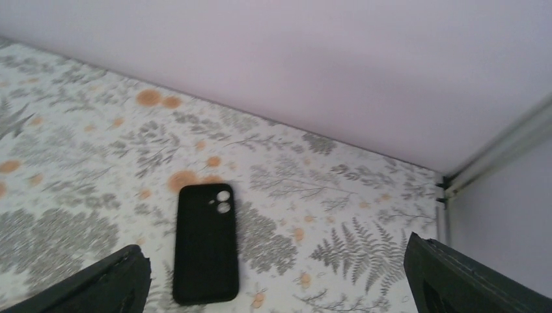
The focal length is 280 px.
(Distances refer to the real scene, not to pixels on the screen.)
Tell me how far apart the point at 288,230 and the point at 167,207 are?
0.17 metres

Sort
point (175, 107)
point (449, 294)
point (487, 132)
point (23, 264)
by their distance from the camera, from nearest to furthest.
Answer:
point (449, 294)
point (23, 264)
point (487, 132)
point (175, 107)

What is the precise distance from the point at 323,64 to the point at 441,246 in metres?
0.33

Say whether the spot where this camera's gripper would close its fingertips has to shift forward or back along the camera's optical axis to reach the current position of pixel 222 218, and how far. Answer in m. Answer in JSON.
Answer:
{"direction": "forward", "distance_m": 0.280}

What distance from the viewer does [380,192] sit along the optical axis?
1.419ft

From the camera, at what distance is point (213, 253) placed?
348 millimetres

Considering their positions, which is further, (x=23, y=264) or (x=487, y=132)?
(x=487, y=132)

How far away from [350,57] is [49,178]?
43.3 cm

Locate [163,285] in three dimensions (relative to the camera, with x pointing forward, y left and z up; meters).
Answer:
(0.324, 0.132, -0.148)

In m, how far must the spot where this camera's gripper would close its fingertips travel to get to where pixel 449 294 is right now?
0.05

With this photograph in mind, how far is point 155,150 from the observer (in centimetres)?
42.2

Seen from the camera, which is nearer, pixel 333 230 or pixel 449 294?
pixel 449 294

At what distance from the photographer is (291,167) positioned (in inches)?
17.20

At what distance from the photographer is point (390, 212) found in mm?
415

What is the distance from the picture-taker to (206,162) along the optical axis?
42.3 cm

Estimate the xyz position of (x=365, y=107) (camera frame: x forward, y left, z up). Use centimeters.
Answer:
(41.5, -13.1, 7.7)

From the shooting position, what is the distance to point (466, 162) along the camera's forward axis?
0.44m

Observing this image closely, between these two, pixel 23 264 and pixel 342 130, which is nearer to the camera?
pixel 23 264

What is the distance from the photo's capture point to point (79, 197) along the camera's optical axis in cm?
36.8

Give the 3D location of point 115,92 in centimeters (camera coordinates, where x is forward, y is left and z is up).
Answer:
(47.5, 27.7, 11.4)

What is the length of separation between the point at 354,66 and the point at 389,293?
0.29 m

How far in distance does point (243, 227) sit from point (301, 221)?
8.1 cm

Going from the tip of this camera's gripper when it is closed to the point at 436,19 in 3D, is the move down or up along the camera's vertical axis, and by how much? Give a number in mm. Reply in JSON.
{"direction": "up", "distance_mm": 181}

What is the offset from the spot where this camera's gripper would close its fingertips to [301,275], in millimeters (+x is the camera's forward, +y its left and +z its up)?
(255, -29, -112)

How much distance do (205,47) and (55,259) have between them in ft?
1.09

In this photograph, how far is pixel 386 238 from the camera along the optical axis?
0.39 metres

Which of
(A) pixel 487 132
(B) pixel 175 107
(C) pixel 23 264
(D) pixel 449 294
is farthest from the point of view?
(B) pixel 175 107
